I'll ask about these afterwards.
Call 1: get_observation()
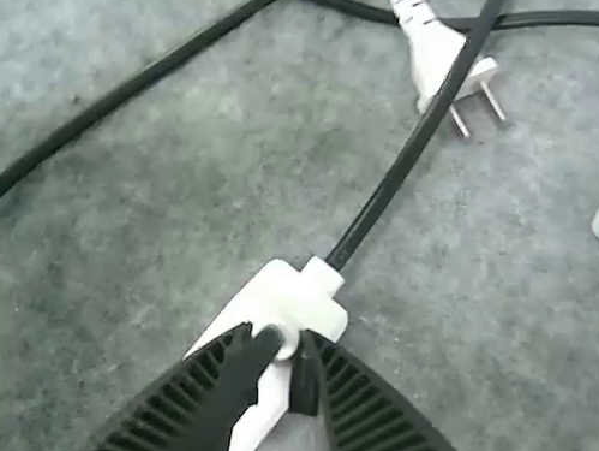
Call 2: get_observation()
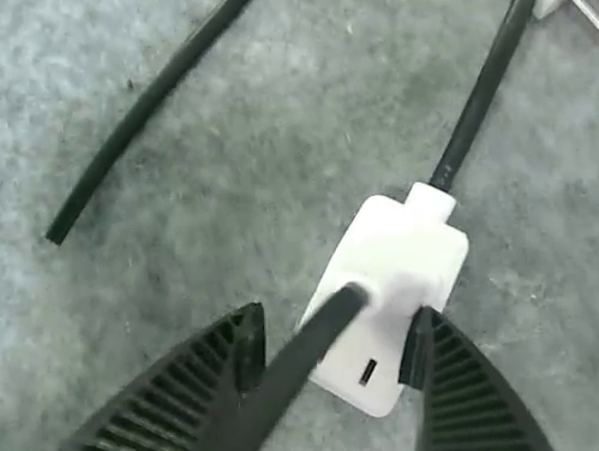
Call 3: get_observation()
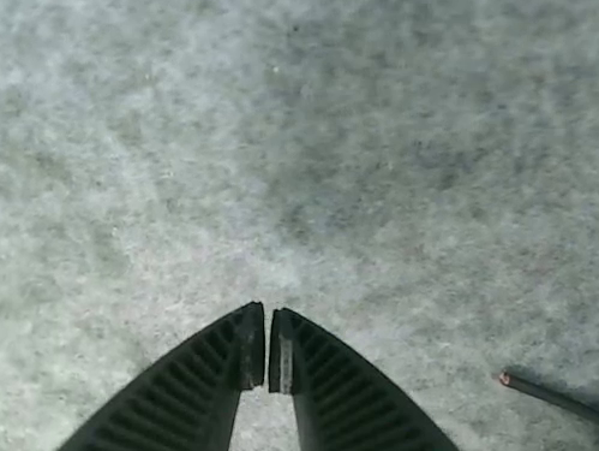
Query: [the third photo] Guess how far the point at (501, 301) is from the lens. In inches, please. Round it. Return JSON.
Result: {"result_in": 6}
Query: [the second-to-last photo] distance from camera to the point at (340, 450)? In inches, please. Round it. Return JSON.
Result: {"result_in": 6}
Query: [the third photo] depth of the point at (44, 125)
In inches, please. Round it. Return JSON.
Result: {"result_in": 5}
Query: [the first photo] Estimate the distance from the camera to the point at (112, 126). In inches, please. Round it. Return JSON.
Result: {"result_in": 7}
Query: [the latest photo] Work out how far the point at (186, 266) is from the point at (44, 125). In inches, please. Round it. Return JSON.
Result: {"result_in": 2}
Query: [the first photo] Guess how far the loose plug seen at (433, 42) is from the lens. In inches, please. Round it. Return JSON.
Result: {"result_in": 6}
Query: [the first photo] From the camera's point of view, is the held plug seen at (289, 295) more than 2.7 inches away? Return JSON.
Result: {"result": true}
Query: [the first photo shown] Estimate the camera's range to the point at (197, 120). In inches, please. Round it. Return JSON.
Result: {"result_in": 7}
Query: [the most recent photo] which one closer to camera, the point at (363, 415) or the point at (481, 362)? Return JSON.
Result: {"result": "point at (363, 415)"}
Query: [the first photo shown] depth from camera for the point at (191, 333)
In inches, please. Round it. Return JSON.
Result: {"result_in": 6}
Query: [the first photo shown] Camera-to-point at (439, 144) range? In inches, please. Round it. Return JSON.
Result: {"result_in": 6}
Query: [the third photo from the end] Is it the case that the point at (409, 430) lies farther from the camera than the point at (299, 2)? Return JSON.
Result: {"result": false}
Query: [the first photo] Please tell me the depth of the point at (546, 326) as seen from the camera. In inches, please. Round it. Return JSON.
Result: {"result_in": 6}
